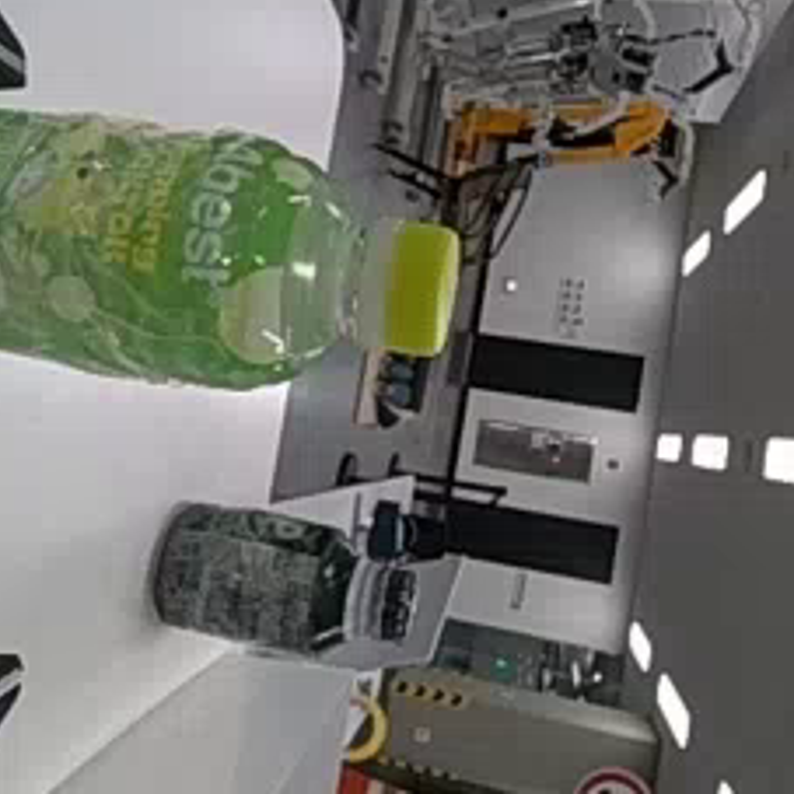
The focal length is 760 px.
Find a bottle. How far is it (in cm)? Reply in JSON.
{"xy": [117, 246], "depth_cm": 15.4}
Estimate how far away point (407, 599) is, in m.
0.39
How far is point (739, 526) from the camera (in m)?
5.52
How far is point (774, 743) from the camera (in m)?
4.32
